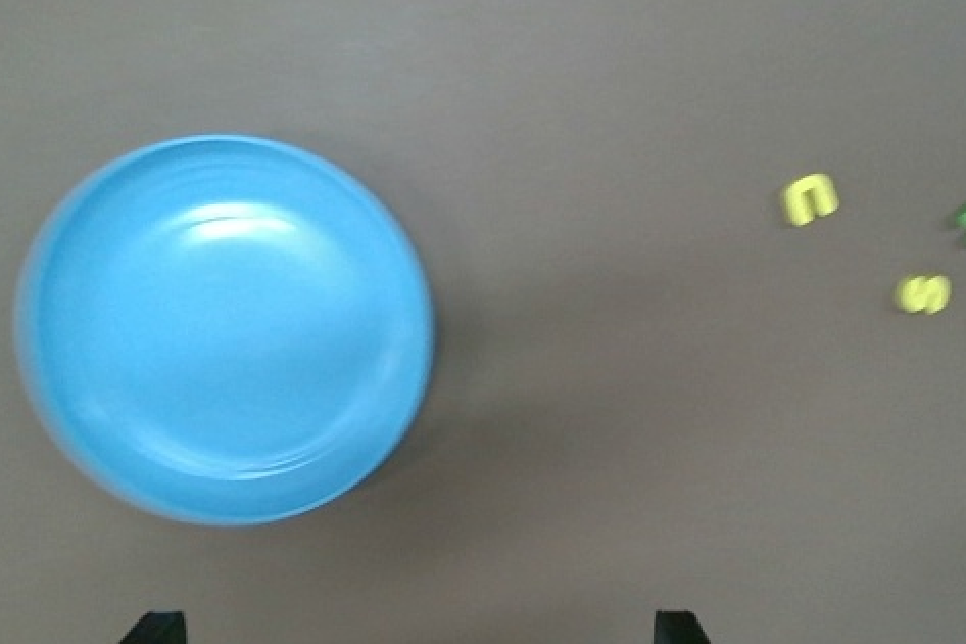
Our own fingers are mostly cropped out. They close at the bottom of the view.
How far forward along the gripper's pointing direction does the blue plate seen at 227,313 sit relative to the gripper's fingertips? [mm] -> 248 millimetres
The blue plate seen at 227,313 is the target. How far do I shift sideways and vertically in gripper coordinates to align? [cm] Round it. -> Left: 12 centimetres / up: 5 centimetres
